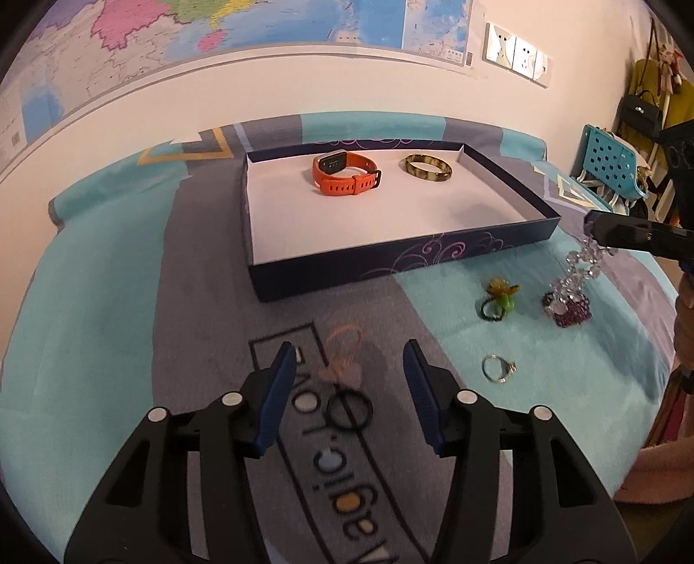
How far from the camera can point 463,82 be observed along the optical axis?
0.35 meters

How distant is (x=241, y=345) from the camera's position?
0.14m

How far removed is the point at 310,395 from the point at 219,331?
6.7 cm

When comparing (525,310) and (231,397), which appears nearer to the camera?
(231,397)

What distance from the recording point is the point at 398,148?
0.30 metres

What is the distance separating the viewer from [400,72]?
319 mm

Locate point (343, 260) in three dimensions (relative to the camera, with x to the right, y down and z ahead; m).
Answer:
(-0.003, -0.011, 0.155)

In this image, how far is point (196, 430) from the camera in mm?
62

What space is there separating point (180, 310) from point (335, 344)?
0.342 feet

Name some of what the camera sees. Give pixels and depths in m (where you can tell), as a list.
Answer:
- dark blue tray (433, 260): 0.184 m
- black ring (349, 410)
- silver ring (498, 369)
- mottled bangle (429, 168)
- turquoise chair (607, 160)
- orange watch (344, 173)

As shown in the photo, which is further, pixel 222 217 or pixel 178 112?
pixel 178 112

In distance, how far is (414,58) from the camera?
1.001 ft

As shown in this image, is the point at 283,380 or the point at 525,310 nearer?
the point at 283,380

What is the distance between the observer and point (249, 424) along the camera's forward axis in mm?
67

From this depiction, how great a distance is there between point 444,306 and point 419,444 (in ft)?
0.29

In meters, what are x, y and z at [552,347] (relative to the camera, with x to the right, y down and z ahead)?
(0.144, 0.048, 0.144)

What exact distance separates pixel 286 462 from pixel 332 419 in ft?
0.10

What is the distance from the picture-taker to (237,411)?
2.72 inches
